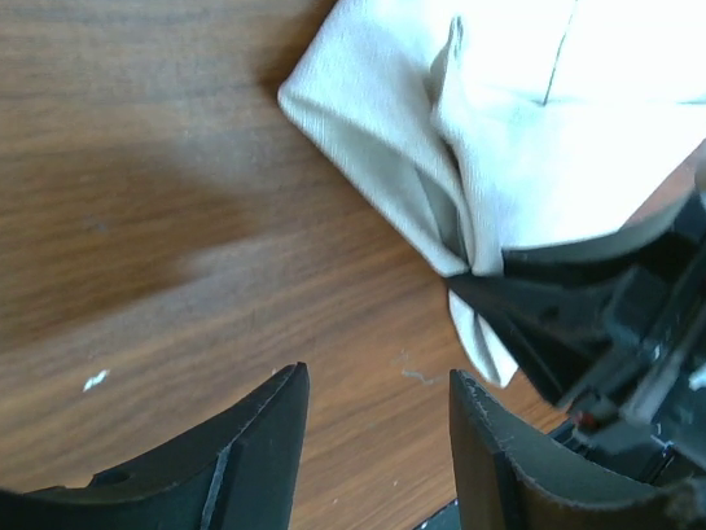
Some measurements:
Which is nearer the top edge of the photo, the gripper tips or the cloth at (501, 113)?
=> The cloth at (501, 113) is nearer the top of the photo than the gripper tips.
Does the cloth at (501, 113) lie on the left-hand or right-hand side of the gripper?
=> right
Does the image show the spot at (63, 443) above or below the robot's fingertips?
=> In the image, the spot at (63, 443) is below the robot's fingertips.
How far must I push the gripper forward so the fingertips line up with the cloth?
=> 12.6 cm from the fingertips.
